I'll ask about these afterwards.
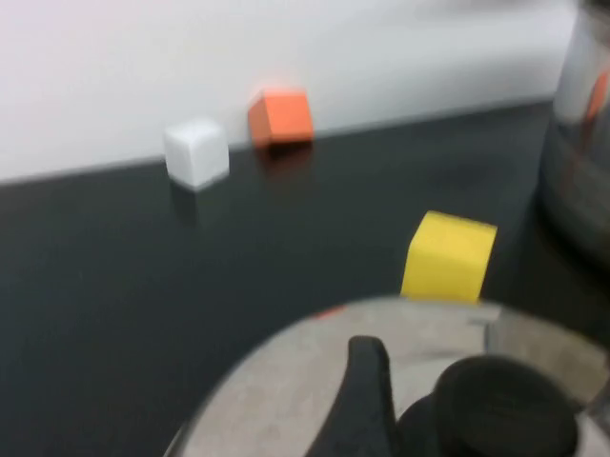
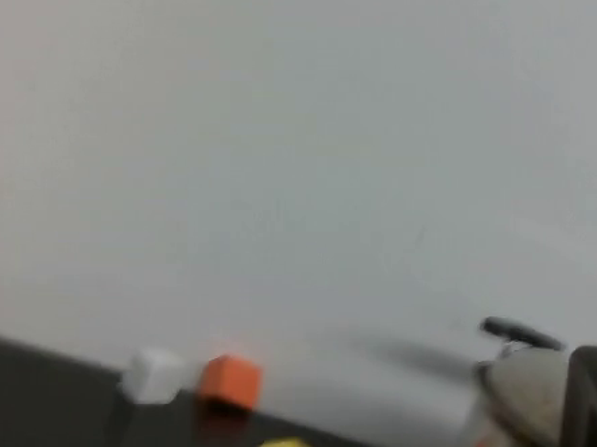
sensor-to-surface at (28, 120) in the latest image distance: 600 millimeters.
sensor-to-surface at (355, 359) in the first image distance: 101 millimeters.
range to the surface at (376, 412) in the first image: 83 millimeters.
